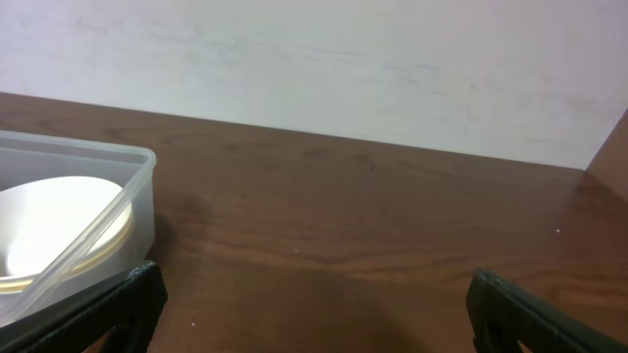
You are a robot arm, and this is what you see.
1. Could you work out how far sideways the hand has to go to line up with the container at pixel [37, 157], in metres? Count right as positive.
-0.251
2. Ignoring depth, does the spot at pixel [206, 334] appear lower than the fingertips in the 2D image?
yes
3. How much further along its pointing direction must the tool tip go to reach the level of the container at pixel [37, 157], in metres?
0.195
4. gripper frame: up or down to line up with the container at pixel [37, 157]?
down
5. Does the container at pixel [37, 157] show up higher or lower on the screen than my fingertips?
higher
